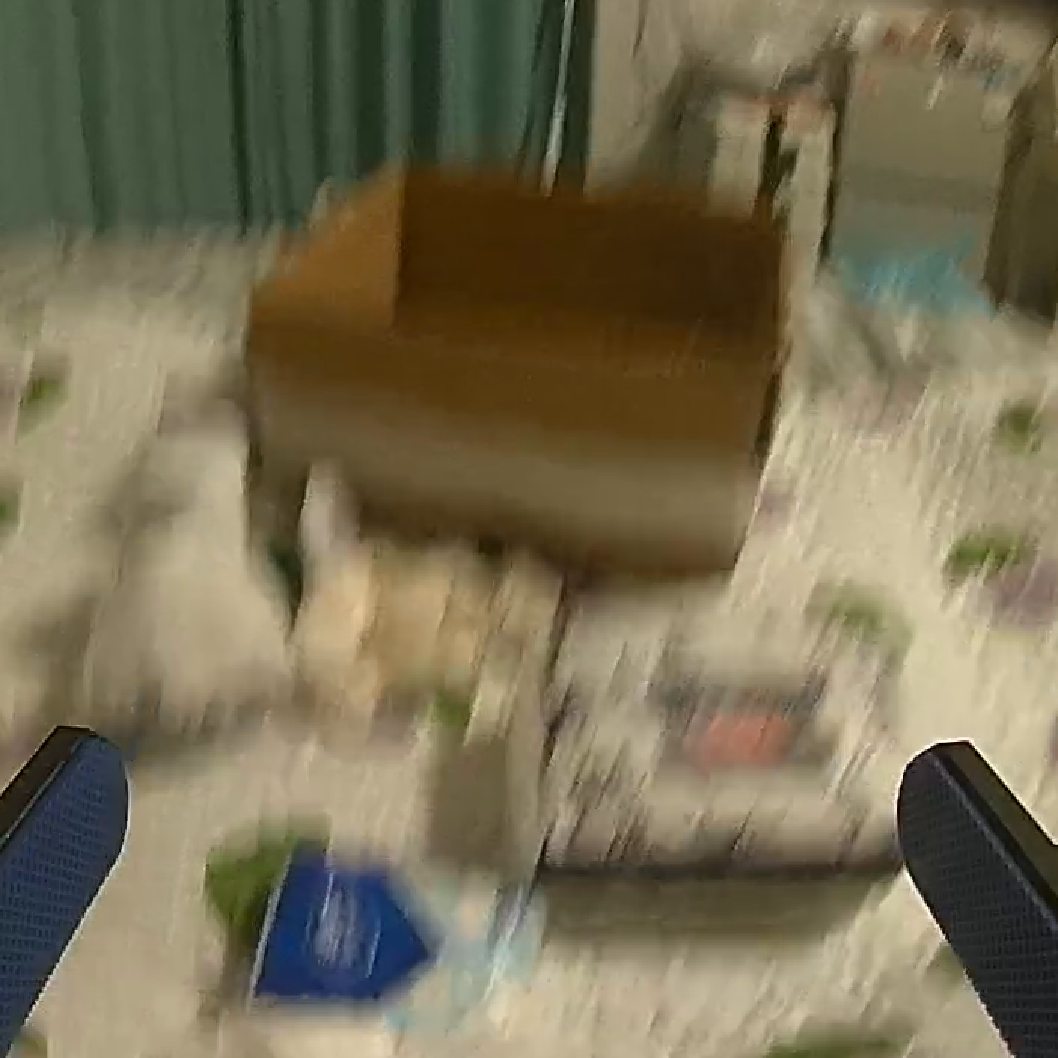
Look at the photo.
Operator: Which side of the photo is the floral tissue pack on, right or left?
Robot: right
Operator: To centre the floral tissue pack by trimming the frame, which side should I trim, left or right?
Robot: left
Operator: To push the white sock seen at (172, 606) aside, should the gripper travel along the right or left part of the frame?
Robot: left
